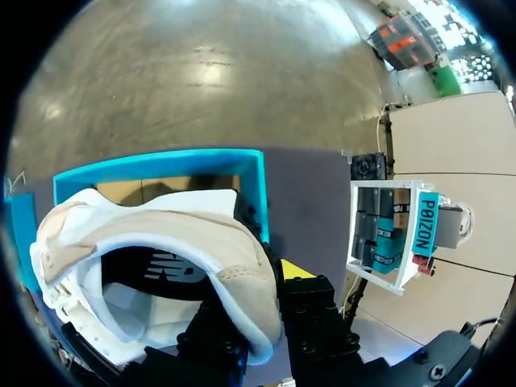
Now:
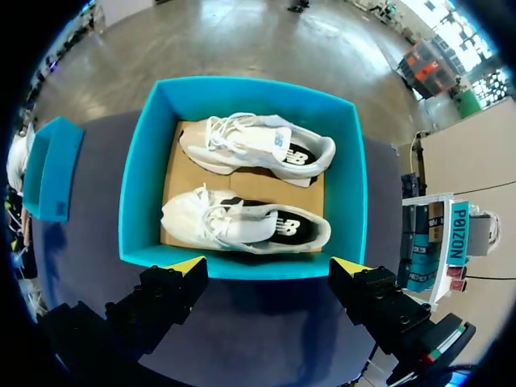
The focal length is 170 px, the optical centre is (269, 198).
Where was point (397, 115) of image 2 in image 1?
[364, 87]
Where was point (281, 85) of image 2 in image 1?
[153, 159]
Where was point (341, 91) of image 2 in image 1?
[299, 64]
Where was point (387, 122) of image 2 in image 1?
[351, 94]
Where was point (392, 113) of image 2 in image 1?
[358, 85]
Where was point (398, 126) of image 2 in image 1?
[364, 98]
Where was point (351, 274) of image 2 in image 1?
on the gripper
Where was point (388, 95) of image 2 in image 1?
[354, 66]
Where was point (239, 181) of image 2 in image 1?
hidden
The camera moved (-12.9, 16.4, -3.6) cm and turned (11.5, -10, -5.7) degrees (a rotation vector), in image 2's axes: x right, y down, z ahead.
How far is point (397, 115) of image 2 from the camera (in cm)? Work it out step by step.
In image 1: (364, 87)
Lens distortion: too large to triangulate
Depth ≈ 162.3 cm
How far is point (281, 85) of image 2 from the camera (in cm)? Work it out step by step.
In image 1: (153, 159)
Lens distortion: too large to triangulate
Depth ≈ 23.8 cm
